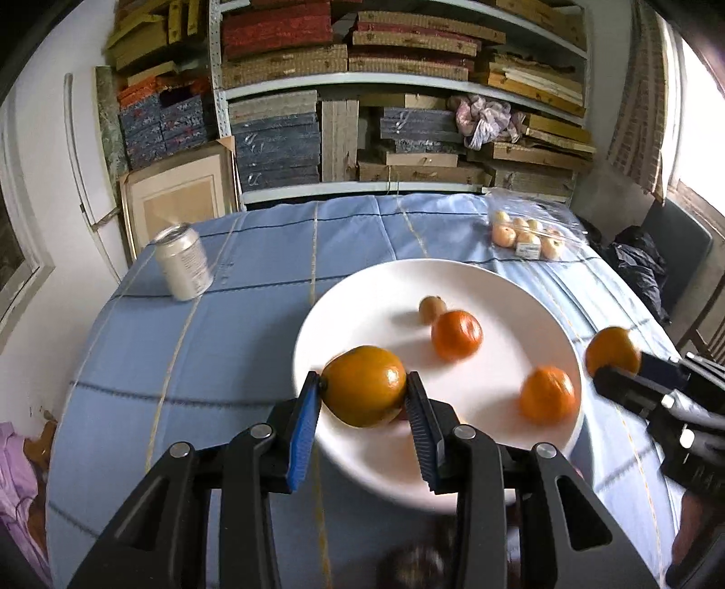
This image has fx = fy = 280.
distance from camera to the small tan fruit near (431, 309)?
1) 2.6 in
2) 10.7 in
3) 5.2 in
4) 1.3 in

2

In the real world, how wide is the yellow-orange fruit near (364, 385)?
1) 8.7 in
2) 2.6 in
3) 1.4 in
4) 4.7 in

3

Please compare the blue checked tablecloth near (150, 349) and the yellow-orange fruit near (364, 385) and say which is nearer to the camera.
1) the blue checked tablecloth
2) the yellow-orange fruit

2

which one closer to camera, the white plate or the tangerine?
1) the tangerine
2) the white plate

1

